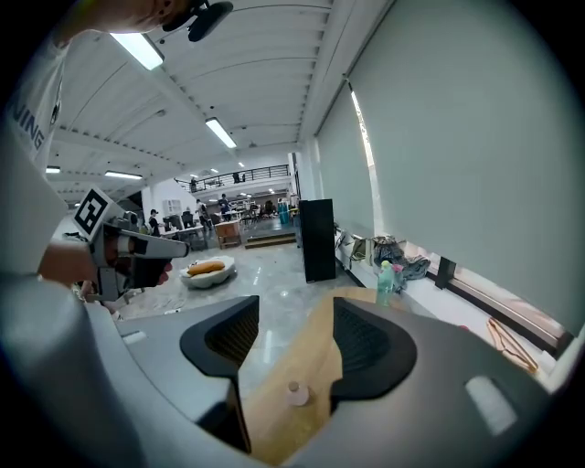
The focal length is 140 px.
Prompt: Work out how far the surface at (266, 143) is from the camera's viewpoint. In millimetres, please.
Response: about 3566mm

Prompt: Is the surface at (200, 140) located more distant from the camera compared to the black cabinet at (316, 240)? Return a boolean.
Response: true

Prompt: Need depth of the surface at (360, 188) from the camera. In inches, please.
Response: about 62.5in

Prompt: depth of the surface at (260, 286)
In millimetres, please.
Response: about 1824mm

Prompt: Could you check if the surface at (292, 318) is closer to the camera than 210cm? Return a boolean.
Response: true

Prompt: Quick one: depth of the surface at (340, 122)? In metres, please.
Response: about 1.626m

